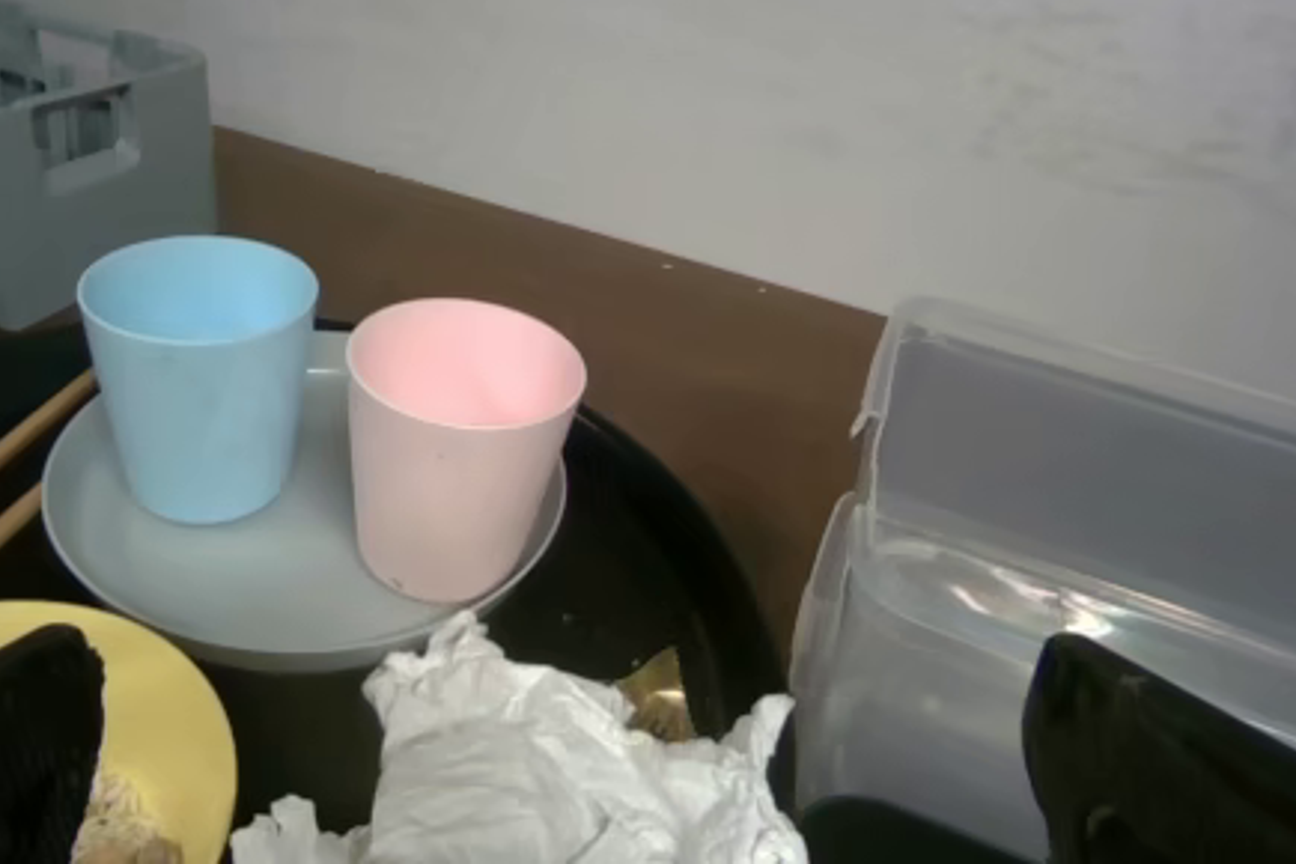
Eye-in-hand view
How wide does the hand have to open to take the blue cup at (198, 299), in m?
Somewhere near 0.064 metres.

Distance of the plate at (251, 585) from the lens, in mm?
I'd estimate 329 millimetres.

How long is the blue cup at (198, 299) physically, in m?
close to 0.103 metres

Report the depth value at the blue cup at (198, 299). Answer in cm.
Somewhere near 35.3 centimetres.

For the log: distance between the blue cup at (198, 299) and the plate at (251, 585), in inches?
4.1 inches

